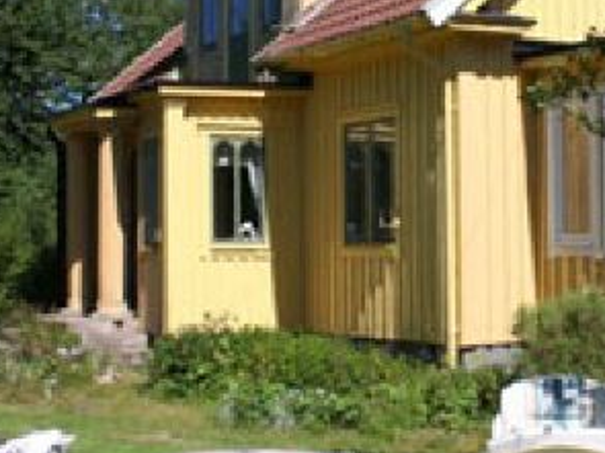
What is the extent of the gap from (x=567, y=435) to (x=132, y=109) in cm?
1375

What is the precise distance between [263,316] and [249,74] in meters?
3.43

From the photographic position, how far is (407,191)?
1437 centimetres

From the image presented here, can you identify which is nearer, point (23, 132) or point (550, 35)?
point (550, 35)

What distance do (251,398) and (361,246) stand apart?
129 inches

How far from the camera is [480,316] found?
13.6m

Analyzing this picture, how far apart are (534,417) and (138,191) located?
11.3m

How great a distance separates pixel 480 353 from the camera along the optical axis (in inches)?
535

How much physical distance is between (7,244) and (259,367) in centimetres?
628

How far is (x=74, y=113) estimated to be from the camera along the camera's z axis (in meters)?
19.6

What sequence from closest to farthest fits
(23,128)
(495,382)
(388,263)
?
(495,382), (388,263), (23,128)

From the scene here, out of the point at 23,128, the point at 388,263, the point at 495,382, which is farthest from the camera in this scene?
the point at 23,128

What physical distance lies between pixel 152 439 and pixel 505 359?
13.2ft

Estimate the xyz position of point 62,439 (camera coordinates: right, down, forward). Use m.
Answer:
(-1.17, 1.05, 6.68)

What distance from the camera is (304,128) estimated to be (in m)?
16.5

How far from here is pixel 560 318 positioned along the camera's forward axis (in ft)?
39.3

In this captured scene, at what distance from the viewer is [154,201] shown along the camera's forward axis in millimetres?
17427

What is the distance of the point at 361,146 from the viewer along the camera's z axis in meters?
15.3

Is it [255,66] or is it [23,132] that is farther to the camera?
[23,132]

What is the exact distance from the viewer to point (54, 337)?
16813 mm

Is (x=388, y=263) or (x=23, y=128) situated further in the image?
(x=23, y=128)

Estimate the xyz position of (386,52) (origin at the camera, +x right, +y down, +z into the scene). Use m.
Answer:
(0.92, -1.90, 14.47)

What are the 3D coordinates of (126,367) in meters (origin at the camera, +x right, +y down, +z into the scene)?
(-2.11, 1.70, 16.29)
